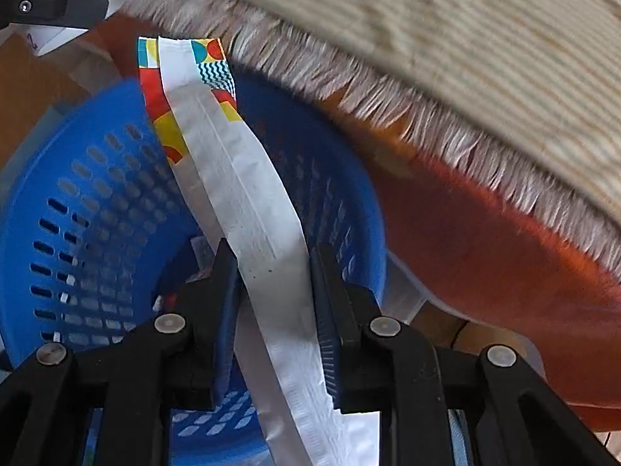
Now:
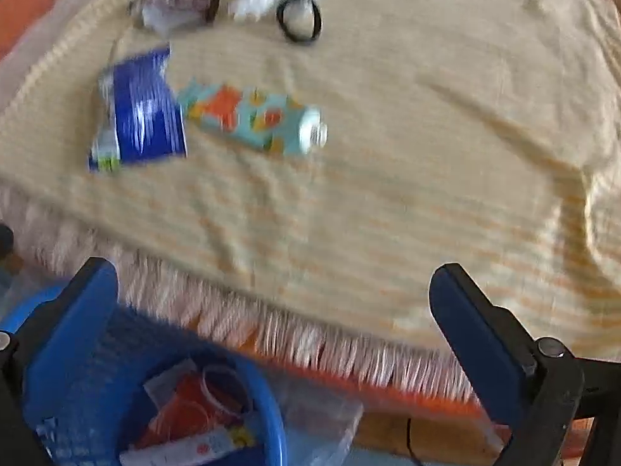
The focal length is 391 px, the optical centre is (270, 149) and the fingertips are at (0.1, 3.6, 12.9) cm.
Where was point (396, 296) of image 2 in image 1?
[548, 123]
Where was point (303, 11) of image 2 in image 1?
out of view
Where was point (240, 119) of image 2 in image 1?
out of view
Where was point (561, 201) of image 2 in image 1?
out of view
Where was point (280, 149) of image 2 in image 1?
out of view
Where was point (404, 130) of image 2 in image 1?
out of view
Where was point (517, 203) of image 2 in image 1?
out of view
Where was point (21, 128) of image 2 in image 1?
out of view
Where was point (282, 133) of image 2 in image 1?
out of view
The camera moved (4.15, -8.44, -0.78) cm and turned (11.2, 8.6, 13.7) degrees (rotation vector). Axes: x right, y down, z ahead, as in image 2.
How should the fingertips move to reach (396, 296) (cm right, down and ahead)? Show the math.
Match in image 1: (548, 123)
Lens distortion: too large to triangulate
Estimated depth ≈ 18.2 cm
Right of the camera ≈ 6.4 cm
Down from the camera ≈ 7.5 cm
From the fingertips = (right, down, depth) - fingertips = (6.4, 7.5, 18.2) - (0.1, 3.6, 12.9) = (6.3, 3.9, 5.3) cm
Between the fingers? no
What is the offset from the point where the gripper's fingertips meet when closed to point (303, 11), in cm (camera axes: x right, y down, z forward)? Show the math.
Match in image 1: out of view, so can't triangulate
Estimated depth ≈ 30.5 cm
Right of the camera ≈ 2.6 cm
Down from the camera ≈ -11.3 cm
From the fingertips = (right, down, depth) - fingertips = (2.6, -11.3, 30.5) - (0.1, 3.6, 12.9) = (2.5, -14.9, 17.6) cm
Between the fingers? no
